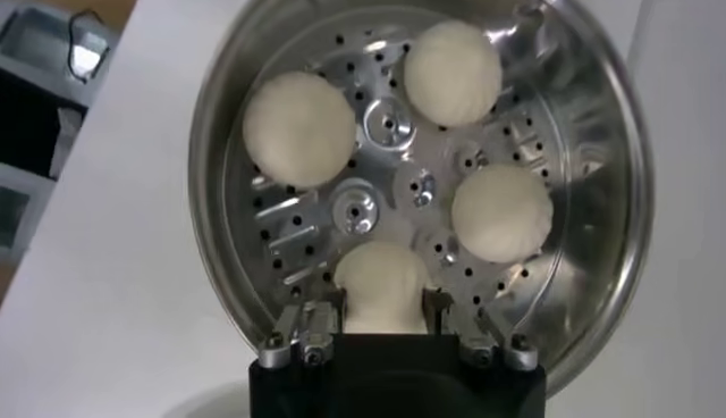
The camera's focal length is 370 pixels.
> If you measured from the camera, how much farther would the spot at column 56, row 89 be than the spot at column 418, row 75?
(a) 155 centimetres
(b) 49 centimetres
(c) 27 centimetres
(d) 87 centimetres
b
> Looking at this photo, what's the depth of the spot at column 177, row 75?
(a) 40 centimetres
(b) 27 centimetres
(c) 18 centimetres
(d) 59 centimetres
a
> For the spot at column 125, row 149 and the spot at column 489, row 125, whose distance to the camera is larger?
(a) the spot at column 489, row 125
(b) the spot at column 125, row 149
b
> In this picture, how far from the camera is the spot at column 98, row 81?
(a) 83 centimetres
(b) 147 centimetres
(c) 261 centimetres
(d) 461 centimetres
a
